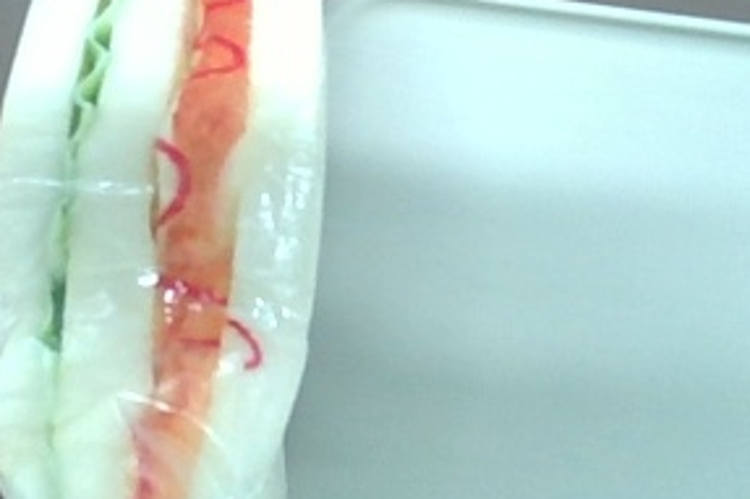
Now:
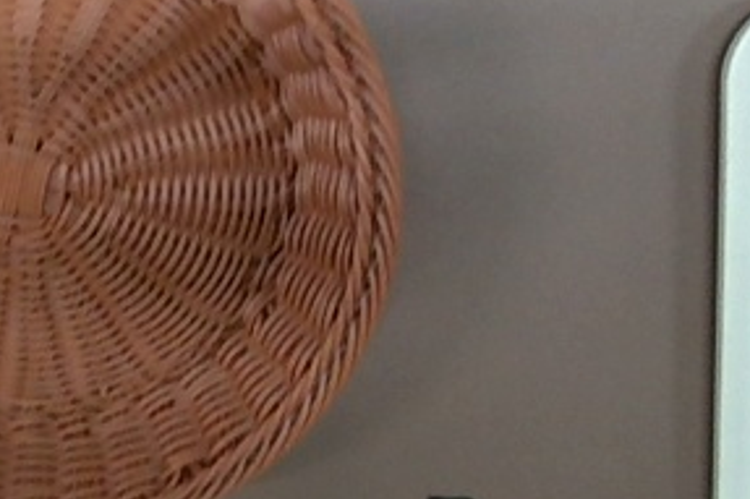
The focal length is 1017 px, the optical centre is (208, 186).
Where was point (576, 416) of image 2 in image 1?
out of view
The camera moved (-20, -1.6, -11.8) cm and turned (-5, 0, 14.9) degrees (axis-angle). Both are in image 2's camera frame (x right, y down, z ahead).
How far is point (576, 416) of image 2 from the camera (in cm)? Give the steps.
Same point in image 1: out of view, so can't triangulate
Depth by eye ~ 46.2 cm
